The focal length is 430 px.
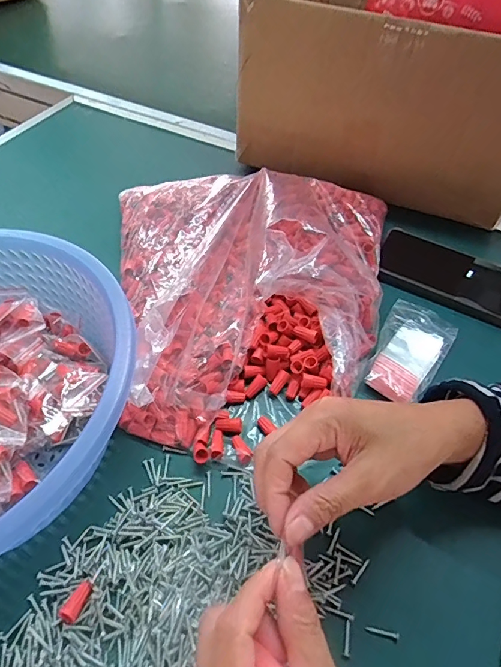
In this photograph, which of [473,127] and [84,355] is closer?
[84,355]

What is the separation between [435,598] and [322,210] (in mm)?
365

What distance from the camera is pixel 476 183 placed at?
0.492 m

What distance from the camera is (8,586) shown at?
1.013ft

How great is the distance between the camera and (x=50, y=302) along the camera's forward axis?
40.2 centimetres

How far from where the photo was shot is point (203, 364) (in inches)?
14.72

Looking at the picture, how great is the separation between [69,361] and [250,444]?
0.177 metres

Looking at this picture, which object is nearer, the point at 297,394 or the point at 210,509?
the point at 210,509

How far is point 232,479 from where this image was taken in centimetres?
35.0

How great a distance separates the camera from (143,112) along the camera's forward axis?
674mm

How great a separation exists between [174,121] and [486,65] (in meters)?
0.441

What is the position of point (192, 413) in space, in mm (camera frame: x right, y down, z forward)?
(-49, 67, 368)

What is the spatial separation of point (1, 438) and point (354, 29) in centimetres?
48.3

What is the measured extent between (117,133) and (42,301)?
0.371 metres

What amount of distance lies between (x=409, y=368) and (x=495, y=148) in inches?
10.37

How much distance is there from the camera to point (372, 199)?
19.81 inches

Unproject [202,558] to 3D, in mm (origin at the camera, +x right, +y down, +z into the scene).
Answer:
(-33, 155, 307)

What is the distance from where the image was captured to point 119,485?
34.8 cm

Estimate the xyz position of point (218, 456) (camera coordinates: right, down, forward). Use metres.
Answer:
(-0.026, 0.100, 0.357)

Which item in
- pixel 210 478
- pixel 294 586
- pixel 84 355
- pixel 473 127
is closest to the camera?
pixel 294 586

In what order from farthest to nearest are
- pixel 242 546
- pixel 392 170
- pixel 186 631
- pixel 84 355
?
pixel 392 170 > pixel 84 355 > pixel 242 546 > pixel 186 631

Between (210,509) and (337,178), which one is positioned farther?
(337,178)

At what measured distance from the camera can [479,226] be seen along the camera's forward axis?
527 millimetres
